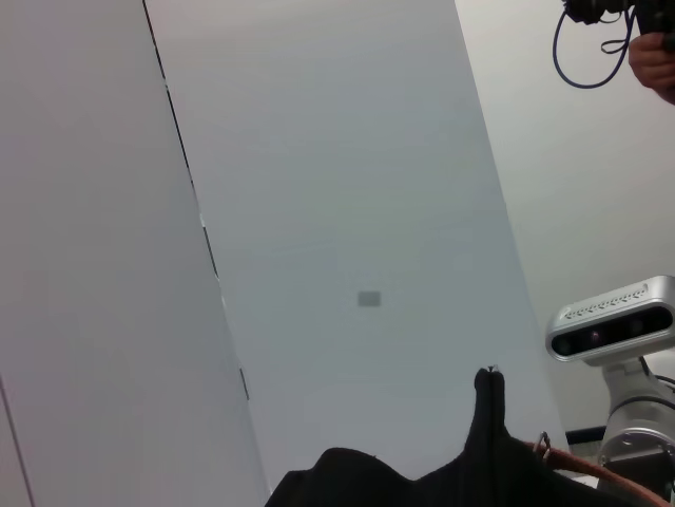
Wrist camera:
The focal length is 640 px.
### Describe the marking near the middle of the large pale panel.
a small grey rectangle

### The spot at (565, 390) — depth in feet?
8.4 feet.

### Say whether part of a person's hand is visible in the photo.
yes

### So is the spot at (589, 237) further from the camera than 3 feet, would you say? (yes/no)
Yes.

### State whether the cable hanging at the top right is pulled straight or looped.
looped

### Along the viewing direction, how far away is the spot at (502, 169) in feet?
7.8 feet.

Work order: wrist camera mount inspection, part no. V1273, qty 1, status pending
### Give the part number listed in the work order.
V1273

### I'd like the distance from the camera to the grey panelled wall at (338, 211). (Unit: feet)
2.8 feet.

